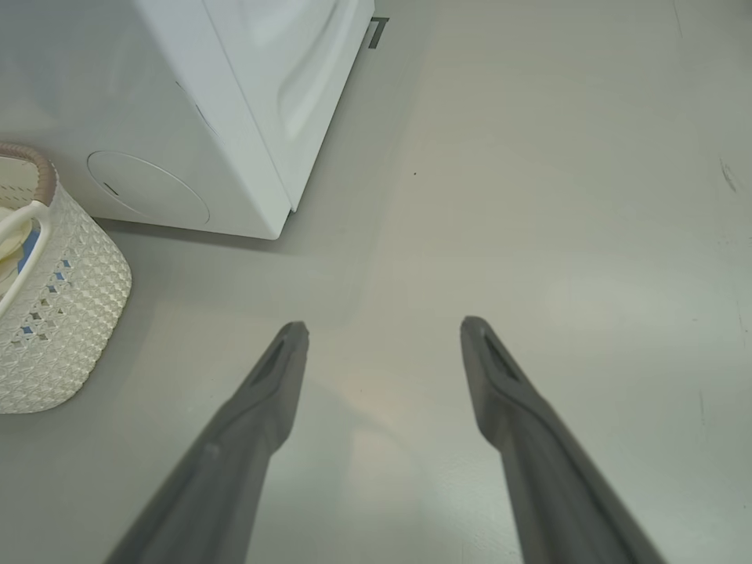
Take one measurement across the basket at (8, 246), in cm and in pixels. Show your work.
Real size ≈ 22.9 cm
Opposite edges: (6, 413), (10, 143)
Size in the image = √((10 − 6)² + (413 − 143)²) = 270 px
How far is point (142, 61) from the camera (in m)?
0.225
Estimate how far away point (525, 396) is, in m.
0.081
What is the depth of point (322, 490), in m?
0.306
